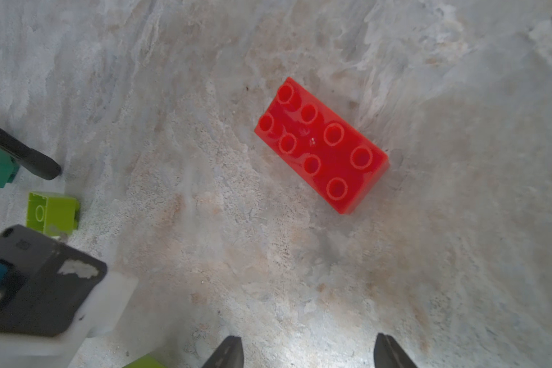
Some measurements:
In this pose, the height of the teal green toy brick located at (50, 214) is 2.2cm.
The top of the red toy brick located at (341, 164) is 2.4cm above the table.
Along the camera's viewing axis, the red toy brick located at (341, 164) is 11.1cm out.
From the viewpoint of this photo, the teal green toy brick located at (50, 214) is 20.1cm away.
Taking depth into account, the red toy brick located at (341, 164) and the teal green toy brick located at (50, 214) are 24.8cm apart.
